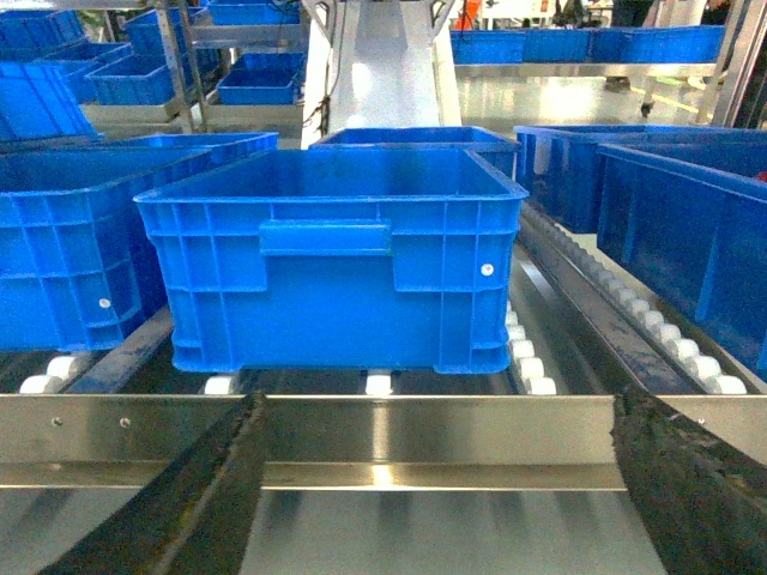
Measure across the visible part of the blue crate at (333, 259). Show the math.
Actual span ≈ 29.2 cm
Endpoints: (159, 259), (509, 261)
Apparent span = √((509 - 159)² + (261 - 259)²) = 350 px
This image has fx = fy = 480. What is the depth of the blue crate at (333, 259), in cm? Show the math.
Distance = focal length · actual span / apparent span = 480 · 29.2 / 350 = 40.0 cm
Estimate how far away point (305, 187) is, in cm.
78.8
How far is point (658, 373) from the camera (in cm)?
41.7
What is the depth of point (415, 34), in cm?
130.4
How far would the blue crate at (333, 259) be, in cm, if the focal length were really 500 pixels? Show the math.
Distance = focal length · actual span / apparent span = 500 · 29.2 / 350 = 41.7 cm
